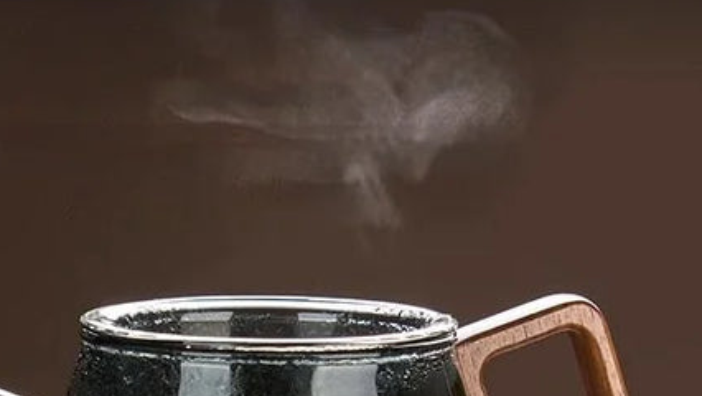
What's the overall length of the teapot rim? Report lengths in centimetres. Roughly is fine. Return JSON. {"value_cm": 9}
